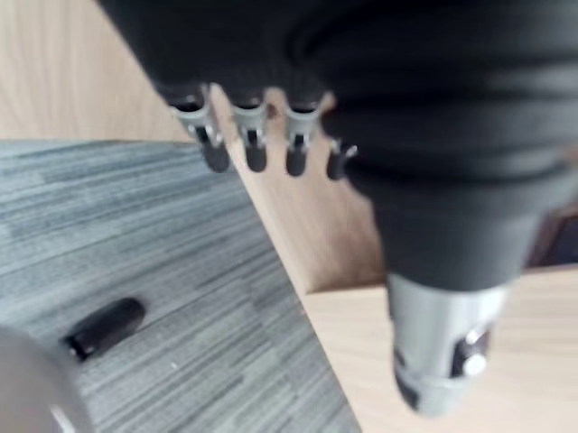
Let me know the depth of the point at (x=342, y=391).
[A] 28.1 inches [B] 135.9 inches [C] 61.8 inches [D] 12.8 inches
A
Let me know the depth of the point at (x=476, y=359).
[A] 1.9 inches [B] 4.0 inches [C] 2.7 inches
A
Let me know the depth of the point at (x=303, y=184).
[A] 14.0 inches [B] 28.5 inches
B
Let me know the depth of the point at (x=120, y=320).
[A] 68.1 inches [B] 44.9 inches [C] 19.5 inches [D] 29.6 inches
C
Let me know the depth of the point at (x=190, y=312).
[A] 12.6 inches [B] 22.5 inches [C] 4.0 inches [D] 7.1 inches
B
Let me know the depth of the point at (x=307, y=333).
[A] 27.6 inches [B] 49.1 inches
A
